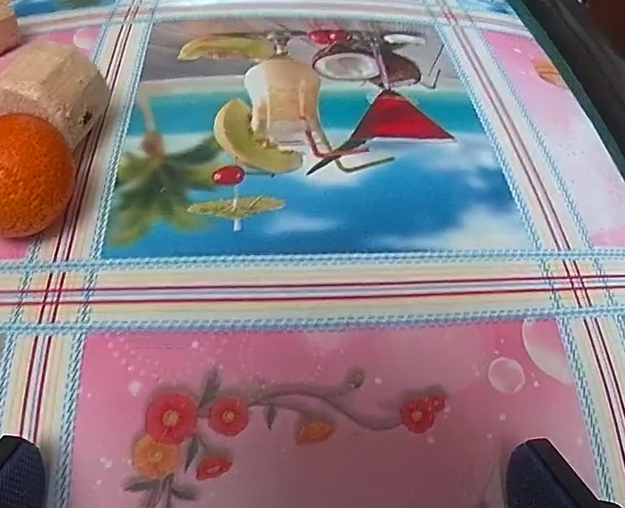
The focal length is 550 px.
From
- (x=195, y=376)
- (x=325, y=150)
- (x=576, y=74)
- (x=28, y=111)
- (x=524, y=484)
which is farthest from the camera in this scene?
(x=576, y=74)

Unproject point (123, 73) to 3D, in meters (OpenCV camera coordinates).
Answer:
(-0.070, -0.069, 0.191)

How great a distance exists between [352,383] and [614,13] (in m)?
1.41

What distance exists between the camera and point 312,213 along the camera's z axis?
0.15m

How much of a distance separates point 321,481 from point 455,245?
0.07m

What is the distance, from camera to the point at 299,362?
126mm

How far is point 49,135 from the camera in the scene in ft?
0.43

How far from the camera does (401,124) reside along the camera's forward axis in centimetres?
18.1

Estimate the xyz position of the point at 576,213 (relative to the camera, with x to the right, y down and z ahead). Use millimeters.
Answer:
(85, -14, 163)

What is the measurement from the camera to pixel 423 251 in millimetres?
149

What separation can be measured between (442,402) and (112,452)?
0.07 m

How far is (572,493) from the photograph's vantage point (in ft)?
0.27

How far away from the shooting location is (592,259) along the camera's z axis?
0.497 feet

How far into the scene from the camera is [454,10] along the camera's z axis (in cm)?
24.0

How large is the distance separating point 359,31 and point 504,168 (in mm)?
90

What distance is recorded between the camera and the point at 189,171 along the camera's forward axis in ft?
0.53

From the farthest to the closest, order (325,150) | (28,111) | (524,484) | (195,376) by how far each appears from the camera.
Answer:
(325,150) → (28,111) → (195,376) → (524,484)

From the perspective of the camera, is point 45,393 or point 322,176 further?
point 322,176

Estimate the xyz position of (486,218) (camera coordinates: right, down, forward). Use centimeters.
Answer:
(5.2, -1.1, 15.8)

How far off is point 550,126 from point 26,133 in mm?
175

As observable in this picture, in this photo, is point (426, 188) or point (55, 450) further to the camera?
point (426, 188)

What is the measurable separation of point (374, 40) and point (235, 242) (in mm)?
118
